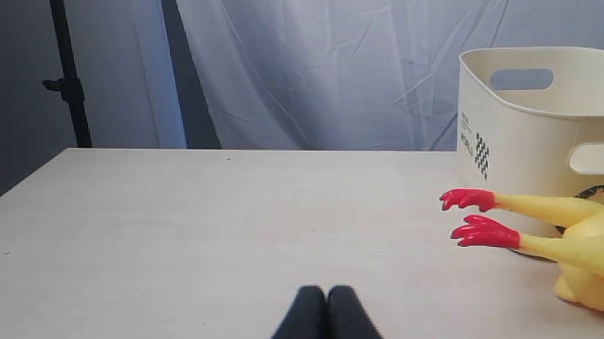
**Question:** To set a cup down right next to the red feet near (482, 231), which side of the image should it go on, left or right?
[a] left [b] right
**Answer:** [b]

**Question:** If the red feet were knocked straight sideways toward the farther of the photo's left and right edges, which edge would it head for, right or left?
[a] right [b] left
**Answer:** [b]

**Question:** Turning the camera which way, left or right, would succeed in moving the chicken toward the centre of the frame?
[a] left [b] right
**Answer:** [b]

